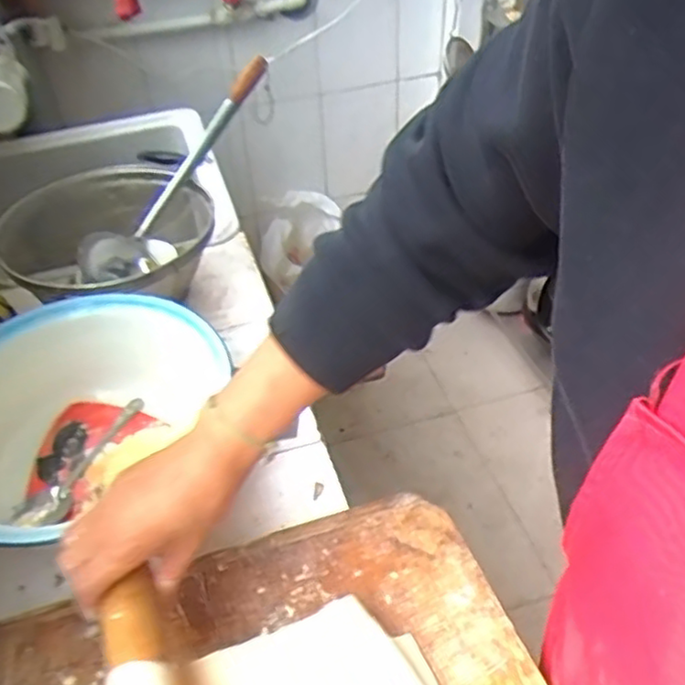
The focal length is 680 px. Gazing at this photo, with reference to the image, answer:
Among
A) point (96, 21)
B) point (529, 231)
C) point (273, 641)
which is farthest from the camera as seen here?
point (96, 21)

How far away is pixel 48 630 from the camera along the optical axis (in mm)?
514

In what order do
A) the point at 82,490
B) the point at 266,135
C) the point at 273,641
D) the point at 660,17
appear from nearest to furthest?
the point at 660,17
the point at 273,641
the point at 82,490
the point at 266,135

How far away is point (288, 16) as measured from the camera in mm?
1512

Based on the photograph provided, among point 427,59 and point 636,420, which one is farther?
point 427,59

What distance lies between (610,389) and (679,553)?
52mm

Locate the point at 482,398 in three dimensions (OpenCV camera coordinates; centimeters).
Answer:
(32.8, 13.2, 160.7)

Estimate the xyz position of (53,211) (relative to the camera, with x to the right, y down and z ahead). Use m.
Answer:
(-0.356, -0.162, 0.842)

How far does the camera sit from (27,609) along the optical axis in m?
0.543

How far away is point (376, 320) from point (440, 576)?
9.26 inches

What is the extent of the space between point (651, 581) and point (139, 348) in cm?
59.8

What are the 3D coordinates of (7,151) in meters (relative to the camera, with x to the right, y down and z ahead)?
(-0.522, -0.298, 1.067)

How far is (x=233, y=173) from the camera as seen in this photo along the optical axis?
56.97 inches

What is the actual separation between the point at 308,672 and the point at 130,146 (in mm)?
1017

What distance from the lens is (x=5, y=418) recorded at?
2.091 ft

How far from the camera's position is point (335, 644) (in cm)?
46.7

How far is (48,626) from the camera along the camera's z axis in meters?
0.516

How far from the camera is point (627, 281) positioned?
20.7 cm

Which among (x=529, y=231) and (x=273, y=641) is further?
(x=273, y=641)

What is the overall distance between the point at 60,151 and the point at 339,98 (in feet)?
2.279

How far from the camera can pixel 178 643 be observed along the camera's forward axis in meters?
0.506

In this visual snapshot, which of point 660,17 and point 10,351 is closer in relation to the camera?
point 660,17

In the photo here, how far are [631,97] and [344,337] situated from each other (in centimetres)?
25.0
